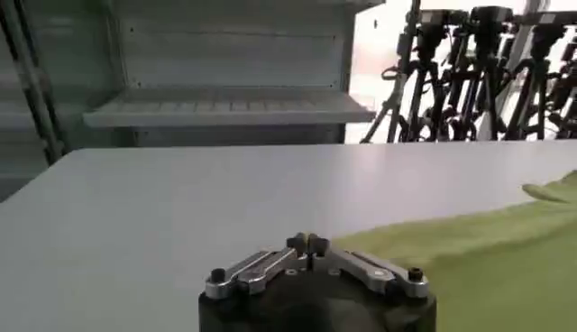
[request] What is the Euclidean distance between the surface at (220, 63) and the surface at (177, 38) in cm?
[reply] approx. 18.0 cm
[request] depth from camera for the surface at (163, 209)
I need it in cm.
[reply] approx. 34.4 cm
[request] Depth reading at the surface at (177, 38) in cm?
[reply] approx. 112.9 cm
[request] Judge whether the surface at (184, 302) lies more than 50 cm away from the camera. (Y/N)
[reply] N
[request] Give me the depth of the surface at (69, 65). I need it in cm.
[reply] approx. 83.3 cm
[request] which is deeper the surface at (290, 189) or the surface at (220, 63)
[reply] the surface at (220, 63)
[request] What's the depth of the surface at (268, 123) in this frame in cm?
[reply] approx. 97.1 cm
